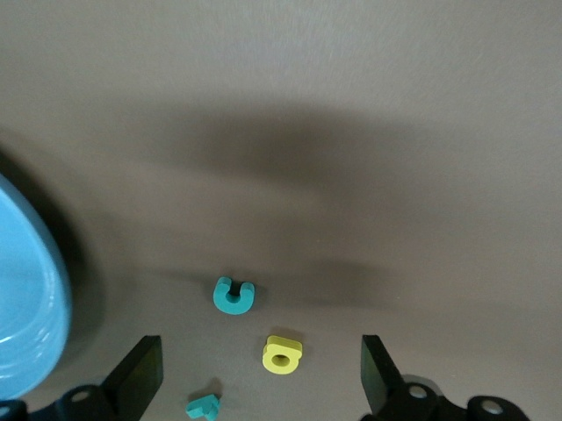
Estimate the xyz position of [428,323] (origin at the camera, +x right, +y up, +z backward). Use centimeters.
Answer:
(9.3, -7.1, -21.9)

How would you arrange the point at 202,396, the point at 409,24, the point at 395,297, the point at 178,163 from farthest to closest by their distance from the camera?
the point at 202,396, the point at 395,297, the point at 178,163, the point at 409,24

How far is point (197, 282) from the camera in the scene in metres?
0.212

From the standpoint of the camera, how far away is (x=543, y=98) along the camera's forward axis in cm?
16.6

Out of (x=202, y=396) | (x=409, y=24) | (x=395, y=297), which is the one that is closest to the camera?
(x=409, y=24)

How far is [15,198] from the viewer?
0.167m

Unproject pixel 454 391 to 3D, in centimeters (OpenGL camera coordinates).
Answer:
(12.2, -12.7, -24.1)

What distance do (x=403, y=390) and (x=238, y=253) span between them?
12.1cm

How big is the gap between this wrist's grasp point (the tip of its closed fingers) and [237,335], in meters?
0.069

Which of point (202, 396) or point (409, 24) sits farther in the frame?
point (202, 396)

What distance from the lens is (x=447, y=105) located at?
169 millimetres

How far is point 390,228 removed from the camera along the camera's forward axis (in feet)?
0.637

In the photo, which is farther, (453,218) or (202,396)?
(202,396)

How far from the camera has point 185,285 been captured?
21.3cm

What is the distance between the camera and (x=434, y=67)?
16.3cm

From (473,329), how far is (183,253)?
19.2cm

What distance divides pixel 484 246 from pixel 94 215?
0.227m

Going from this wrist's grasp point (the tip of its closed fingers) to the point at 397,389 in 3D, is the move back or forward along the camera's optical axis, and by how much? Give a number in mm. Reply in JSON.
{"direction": "back", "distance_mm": 56}

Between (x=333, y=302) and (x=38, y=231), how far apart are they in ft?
0.553

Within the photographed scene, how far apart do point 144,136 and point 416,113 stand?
0.141 meters

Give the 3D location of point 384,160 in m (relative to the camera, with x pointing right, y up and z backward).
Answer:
(0.053, 0.029, -0.180)

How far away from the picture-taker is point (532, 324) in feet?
0.714

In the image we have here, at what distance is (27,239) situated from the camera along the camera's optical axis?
0.644 ft

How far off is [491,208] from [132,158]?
0.200 meters

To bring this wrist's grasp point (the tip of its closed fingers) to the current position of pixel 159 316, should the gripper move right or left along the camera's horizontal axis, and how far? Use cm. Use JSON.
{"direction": "left", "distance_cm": 7.1}

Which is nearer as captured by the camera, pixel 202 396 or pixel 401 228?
pixel 401 228

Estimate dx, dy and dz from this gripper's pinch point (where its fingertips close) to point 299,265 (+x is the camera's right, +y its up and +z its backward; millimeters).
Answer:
(20, 32, -41)
